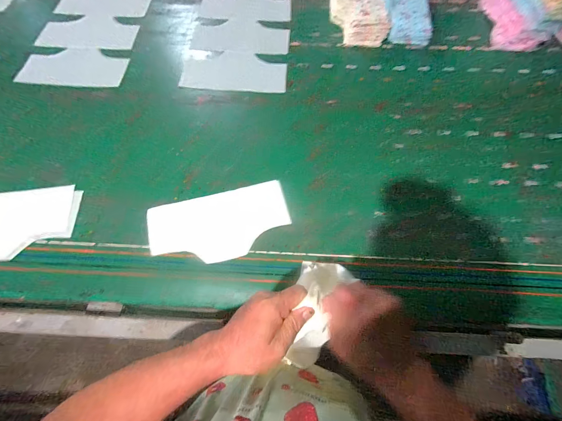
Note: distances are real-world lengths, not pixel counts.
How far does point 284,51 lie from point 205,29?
307 millimetres

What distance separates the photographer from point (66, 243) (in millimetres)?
625

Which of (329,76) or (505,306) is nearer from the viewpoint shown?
(505,306)

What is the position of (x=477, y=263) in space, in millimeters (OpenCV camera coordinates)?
(449, 122, 604)

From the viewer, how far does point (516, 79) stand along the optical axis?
0.81 meters

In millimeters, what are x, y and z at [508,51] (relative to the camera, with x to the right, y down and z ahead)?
(750, -525, 871)

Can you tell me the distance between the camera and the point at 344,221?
0.63m

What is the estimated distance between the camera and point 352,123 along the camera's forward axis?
72.6 cm

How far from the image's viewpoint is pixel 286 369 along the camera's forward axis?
0.38 m

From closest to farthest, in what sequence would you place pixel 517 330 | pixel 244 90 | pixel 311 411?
pixel 311 411 → pixel 517 330 → pixel 244 90

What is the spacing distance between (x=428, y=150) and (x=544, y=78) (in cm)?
48.5

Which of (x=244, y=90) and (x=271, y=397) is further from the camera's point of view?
(x=244, y=90)

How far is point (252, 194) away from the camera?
0.66 meters

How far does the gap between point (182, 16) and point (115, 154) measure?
0.65 metres

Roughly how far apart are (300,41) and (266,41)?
0.12 meters

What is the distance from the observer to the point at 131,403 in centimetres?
30.1

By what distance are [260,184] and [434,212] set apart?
0.43 m

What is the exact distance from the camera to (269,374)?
36.3 cm

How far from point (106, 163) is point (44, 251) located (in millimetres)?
246

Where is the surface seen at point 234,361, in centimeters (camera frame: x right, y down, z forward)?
(-5.4, 17.9, 31.2)

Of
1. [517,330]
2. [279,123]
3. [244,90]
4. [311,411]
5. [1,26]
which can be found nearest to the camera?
[311,411]

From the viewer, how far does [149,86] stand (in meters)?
0.82

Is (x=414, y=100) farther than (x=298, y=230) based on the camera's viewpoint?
Yes
